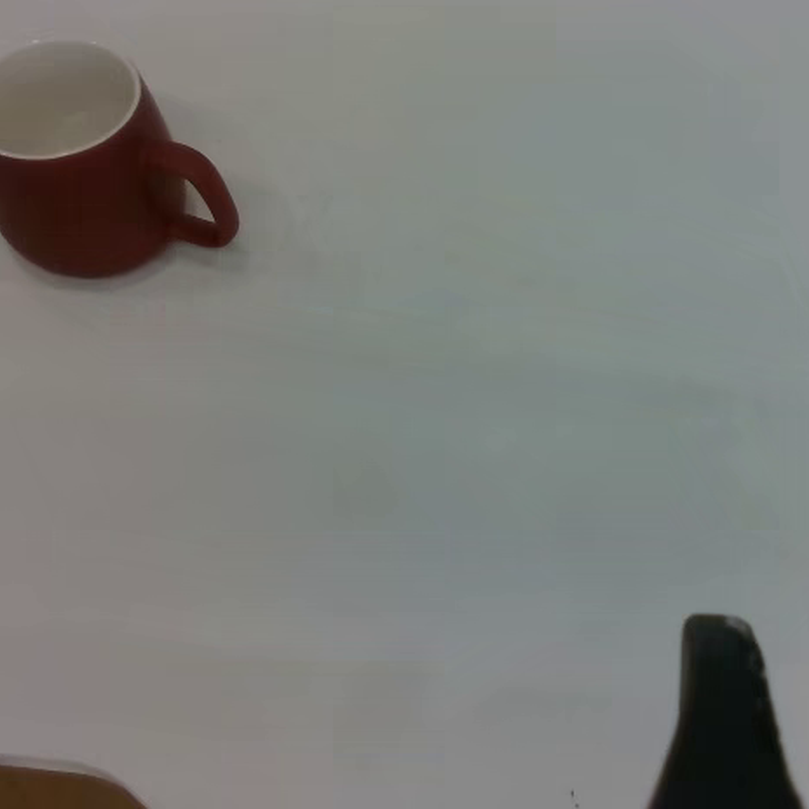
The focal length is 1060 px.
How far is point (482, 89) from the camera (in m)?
0.646
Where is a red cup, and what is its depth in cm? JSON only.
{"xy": [93, 173], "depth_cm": 48.9}
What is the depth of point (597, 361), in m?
0.553
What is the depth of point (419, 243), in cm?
58.4
